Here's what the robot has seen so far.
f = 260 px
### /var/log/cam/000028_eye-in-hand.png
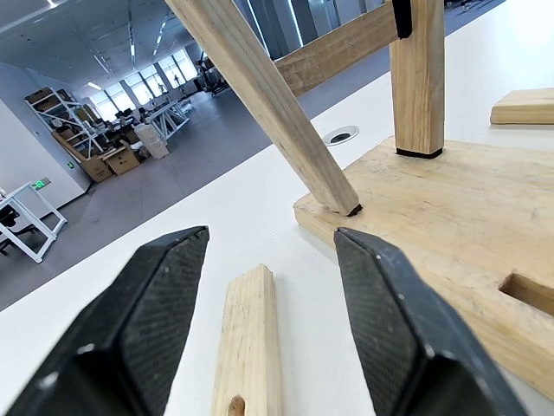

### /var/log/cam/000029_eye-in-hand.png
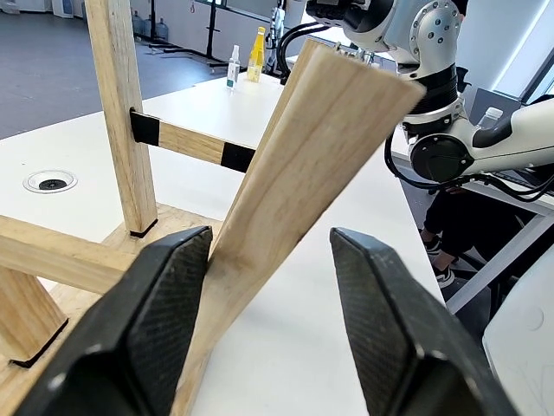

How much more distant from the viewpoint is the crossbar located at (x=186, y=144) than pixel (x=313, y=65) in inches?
6.2 inches

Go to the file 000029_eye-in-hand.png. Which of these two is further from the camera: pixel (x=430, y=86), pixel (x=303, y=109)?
pixel (x=430, y=86)

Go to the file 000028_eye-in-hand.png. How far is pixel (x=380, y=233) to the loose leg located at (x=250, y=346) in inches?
4.4 inches

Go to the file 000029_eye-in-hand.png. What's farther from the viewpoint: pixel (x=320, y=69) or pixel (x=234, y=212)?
pixel (x=234, y=212)

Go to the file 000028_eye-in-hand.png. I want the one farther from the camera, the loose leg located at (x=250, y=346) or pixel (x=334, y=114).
pixel (x=334, y=114)

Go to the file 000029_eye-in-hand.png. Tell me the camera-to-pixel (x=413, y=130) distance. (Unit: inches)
13.0 inches

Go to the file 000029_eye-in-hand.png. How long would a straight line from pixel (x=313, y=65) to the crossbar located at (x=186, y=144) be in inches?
7.1 inches

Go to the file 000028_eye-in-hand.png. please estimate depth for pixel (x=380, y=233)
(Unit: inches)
7.1 inches

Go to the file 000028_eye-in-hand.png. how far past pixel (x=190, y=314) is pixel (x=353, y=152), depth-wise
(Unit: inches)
10.4 inches

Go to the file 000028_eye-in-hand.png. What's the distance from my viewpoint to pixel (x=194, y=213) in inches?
15.5 inches

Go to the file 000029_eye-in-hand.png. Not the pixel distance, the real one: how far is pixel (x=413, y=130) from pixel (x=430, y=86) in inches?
2.0 inches

